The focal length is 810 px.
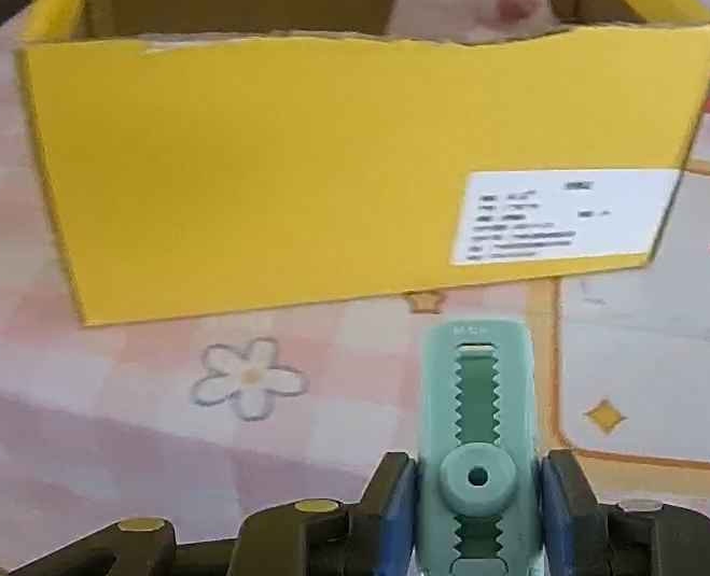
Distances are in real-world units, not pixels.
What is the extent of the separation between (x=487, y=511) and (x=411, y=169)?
0.168 meters

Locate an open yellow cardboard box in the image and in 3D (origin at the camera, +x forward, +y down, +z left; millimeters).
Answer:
(365, 146), at (261, -46, -3)

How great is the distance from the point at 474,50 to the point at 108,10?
0.237 metres

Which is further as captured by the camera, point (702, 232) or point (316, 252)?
point (702, 232)

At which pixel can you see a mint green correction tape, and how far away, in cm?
(478, 461), 12.5 cm

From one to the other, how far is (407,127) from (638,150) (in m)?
0.092

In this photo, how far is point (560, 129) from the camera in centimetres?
27.0

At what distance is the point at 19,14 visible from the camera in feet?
1.635

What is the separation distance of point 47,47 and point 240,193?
3.21 inches

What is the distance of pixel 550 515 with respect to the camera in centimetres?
11.3

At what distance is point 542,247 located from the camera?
0.310 meters

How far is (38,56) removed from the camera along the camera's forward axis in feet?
0.712

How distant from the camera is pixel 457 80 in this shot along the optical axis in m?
0.249

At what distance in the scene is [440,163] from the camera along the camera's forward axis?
27.1 centimetres

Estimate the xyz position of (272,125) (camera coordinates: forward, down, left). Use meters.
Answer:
(0.249, -0.051, 0.027)

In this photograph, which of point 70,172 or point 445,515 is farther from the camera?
point 70,172

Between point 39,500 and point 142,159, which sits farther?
point 39,500

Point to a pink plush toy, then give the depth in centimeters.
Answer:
(473, 1), 32.0 centimeters

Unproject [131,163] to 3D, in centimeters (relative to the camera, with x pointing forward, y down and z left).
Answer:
(24.9, -3.9, 7.2)

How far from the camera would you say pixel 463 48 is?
0.241 metres
